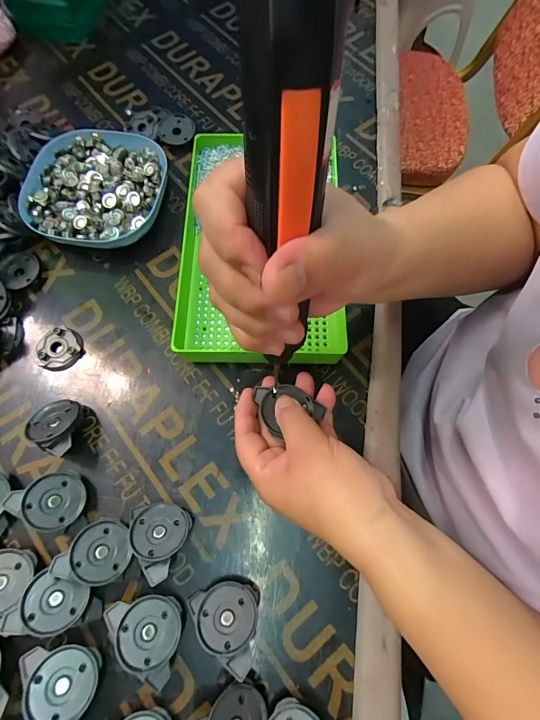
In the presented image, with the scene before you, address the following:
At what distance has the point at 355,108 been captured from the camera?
1.413ft

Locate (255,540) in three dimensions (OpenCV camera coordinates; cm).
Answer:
(-1.2, 14.4, 28.2)

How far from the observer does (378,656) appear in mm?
248

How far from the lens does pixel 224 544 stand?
278 millimetres

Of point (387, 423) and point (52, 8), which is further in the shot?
point (52, 8)

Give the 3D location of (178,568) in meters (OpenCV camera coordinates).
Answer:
(-0.071, 0.163, 0.275)

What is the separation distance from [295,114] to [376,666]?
327mm

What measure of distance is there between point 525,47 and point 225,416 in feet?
3.246

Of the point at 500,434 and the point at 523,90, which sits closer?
the point at 500,434

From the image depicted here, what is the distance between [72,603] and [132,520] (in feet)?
0.212

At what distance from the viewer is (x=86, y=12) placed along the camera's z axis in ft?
1.508

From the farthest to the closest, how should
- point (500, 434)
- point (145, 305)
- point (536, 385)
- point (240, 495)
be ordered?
point (145, 305) → point (240, 495) → point (500, 434) → point (536, 385)

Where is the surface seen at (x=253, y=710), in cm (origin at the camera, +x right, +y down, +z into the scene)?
(-1.1, 23.4, 23.5)

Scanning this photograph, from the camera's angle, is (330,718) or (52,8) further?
(52,8)

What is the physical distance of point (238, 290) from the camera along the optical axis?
0.164m

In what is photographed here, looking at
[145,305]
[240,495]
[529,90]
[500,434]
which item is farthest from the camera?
[529,90]

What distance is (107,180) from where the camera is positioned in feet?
1.234

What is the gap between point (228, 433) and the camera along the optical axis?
30.9 cm

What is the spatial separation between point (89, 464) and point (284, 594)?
0.192 metres

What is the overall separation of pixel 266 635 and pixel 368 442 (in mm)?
165

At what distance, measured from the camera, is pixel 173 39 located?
0.475 meters

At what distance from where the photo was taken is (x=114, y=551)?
0.869 feet

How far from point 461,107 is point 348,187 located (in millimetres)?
717
